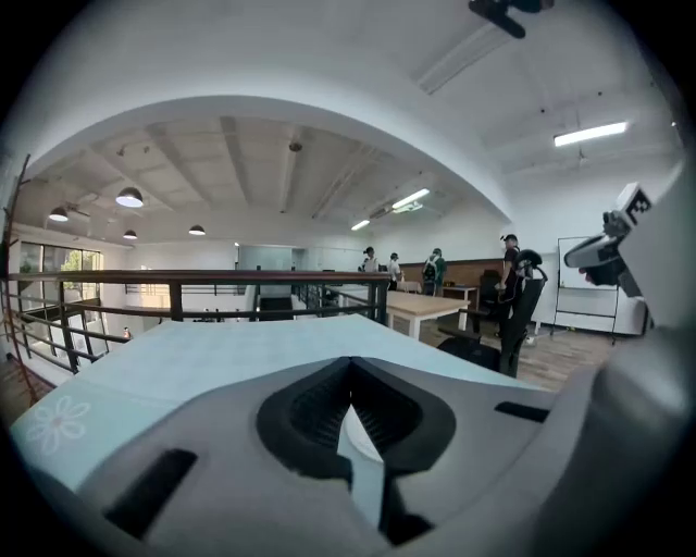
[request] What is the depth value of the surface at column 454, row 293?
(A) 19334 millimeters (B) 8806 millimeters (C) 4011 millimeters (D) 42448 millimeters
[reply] C
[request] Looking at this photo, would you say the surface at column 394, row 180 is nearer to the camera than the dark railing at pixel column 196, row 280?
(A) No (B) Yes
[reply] A
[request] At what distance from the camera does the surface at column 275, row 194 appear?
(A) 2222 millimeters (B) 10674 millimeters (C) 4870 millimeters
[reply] C
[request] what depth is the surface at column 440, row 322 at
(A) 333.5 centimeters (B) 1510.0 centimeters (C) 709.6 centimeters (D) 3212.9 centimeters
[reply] A
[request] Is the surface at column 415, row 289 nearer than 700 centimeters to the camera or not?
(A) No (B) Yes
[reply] B
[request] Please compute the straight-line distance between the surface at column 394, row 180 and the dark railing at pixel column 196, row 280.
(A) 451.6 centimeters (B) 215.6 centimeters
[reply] A
